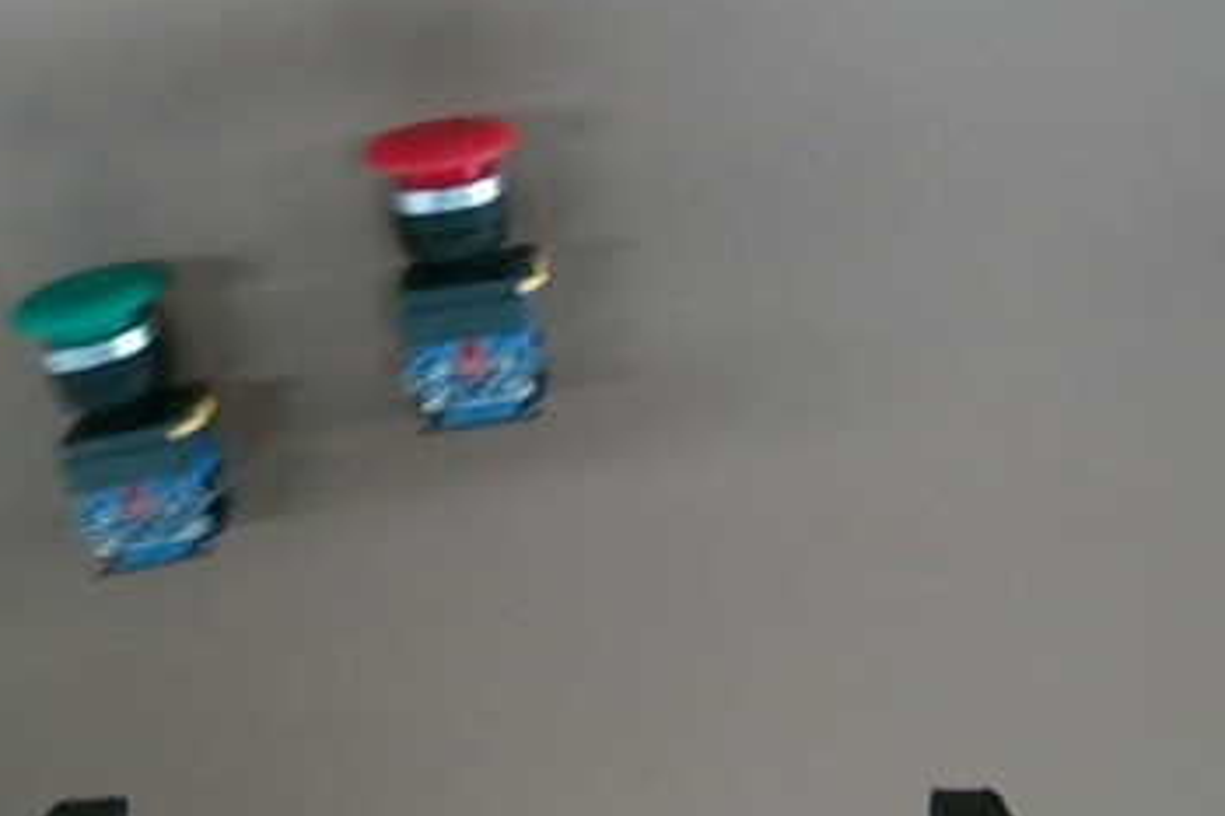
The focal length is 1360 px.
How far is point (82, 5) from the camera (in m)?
0.353
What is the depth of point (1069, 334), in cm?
39.3
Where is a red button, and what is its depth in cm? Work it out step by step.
Pixel: (439, 152)
Endpoints: (369, 163), (511, 145)
Apparent size = sqrt((511 - 369)**2 + (163 - 145)**2) = 143 px
Physical size ~ 3.7 cm
Depth = focal length * physical size / apparent size = 1360 * 3.7 / 143 = 35.2 cm
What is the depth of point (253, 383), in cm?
38.7
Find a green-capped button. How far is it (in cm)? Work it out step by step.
Pixel: (78, 309)
Endpoints: (17, 328), (161, 286)
Apparent size = sqrt((161 - 17)**2 + (328 - 286)**2) = 150 px
Physical size ~ 3.7 cm
Depth = focal length * physical size / apparent size = 1360 * 3.7 / 150 = 33.5 cm
